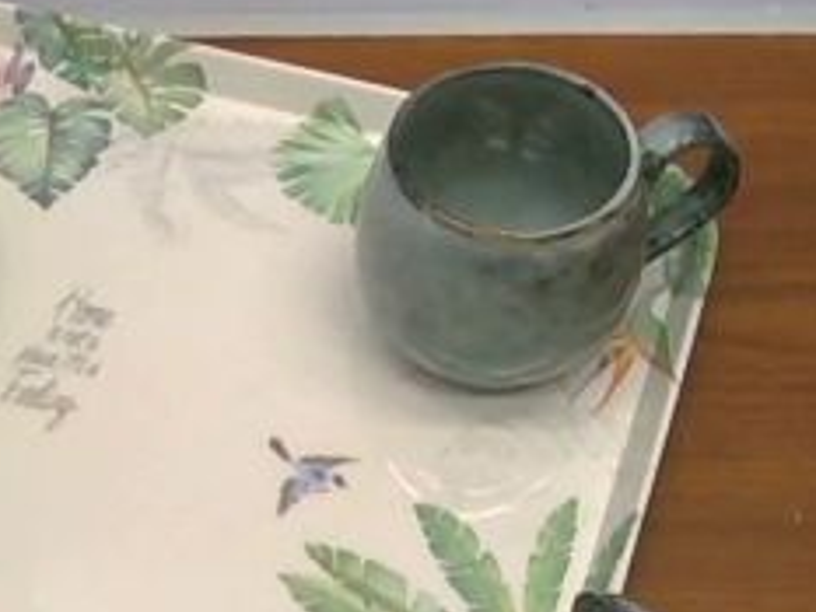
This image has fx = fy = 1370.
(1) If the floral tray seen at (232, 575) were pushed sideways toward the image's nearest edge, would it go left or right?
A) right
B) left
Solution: B) left
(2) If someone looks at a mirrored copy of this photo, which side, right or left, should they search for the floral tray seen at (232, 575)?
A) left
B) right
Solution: B) right
